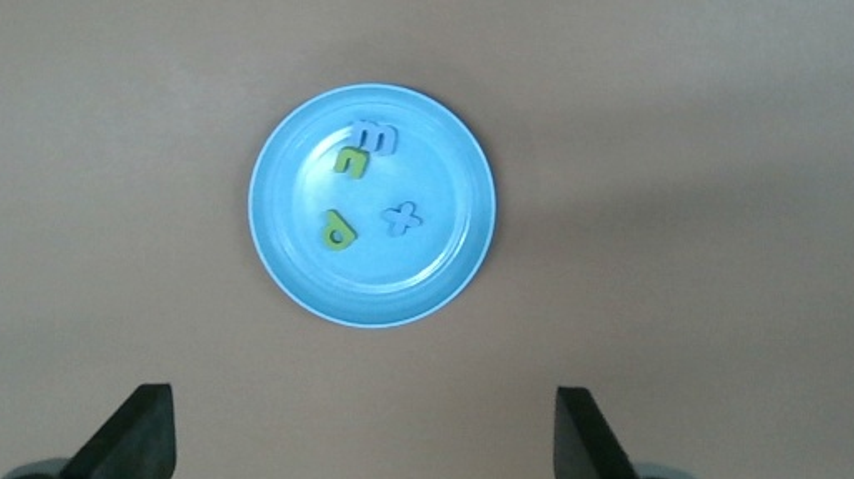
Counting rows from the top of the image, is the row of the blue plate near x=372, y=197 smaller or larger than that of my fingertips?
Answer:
smaller
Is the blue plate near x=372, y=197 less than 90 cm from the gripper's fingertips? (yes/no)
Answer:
yes
